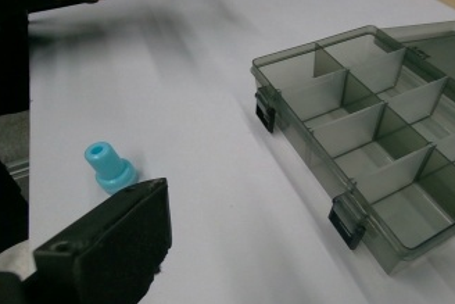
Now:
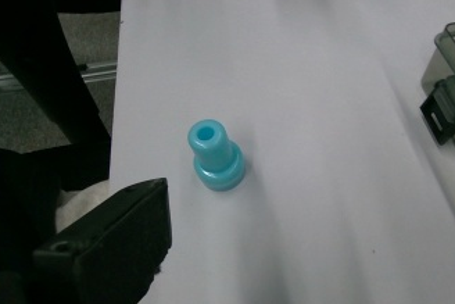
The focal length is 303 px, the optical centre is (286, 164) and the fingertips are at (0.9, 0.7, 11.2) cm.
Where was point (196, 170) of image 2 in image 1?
[98, 182]
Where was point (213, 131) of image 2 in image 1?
[102, 147]
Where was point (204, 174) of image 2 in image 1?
[105, 183]
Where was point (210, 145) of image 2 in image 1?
[100, 156]
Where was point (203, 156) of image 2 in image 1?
[99, 168]
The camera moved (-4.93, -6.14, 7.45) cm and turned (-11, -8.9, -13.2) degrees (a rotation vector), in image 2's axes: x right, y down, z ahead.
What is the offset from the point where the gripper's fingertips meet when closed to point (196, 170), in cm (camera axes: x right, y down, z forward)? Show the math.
Match in image 1: (98, 182)
Lens distortion: small
With the camera's turn undone = (98, 182) rotated by (11, 8.9, 13.2) degrees = (162, 89)
Disparity in y = 89 − 170 = -81 px
Pixels from centre = 89 − 164 = -75 px
Depth = (focal length × move down − pixels from centre × move ahead) / disparity = (303 × (-6.14) − (-75) × 7.45) / (-81) = (-1860.42 − (-558.75)) / (-81) = -1301.67 / (-81) = 16.1 cm
Right of the camera = (x − centre x) × depth / focal length = (196 − 286) × 16.1 / 303 = -4.8 cm
Down from the camera = (y − centre y) × depth / focal length = (170 − 164) × 16.1 / 303 = 0.3 cm
Offset = (right, down, depth) − fingertips = (-4.8, 0.3, 16.1) − (0.9, 0.7, 11.2) = (-5.7, -0.4, 4.9) cm
Between the fingers? no
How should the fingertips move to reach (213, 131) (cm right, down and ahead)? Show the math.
Match in image 1: (102, 147)
Lens distortion: small
With the camera's turn undone = (102, 147) rotated by (11, 8.9, 13.2) degrees = (170, 56)
Disparity in y = 56 − 131 = -75 px
Pixels from centre = 56 − 164 = -108 px
Depth = (focal length × move down − pixels from centre × move ahead) / disparity = (303 × (-6.14) − (-108) × 7.45) / (-75) = (-1860.42 − (-804.6)) / (-75) = -1055.82 / (-75) = 14.1 cm
Right of the camera = (x − centre x) × depth / focal length = (213 − 286) × 14.1 / 303 = -3.4 cm
Down from the camera = (y − centre y) × depth / focal length = (131 − 164) × 14.1 / 303 = -1.5 cm
Offset = (right, down, depth) − fingertips = (-3.4, -1.5, 14.1) − (0.9, 0.7, 11.2) = (-4.3, -2.2, 2.9) cm
Between the fingers? no
